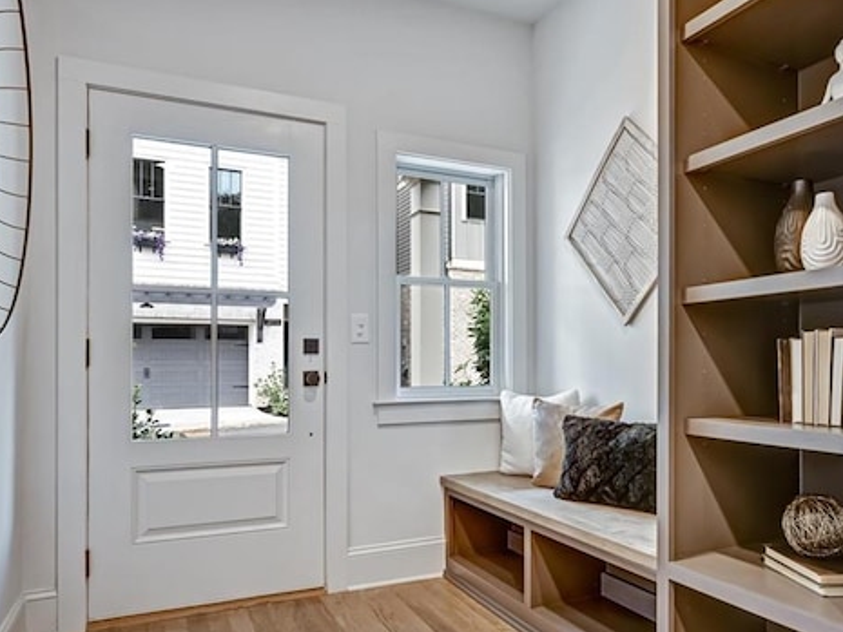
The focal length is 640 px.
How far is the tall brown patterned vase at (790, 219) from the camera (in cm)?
158.4
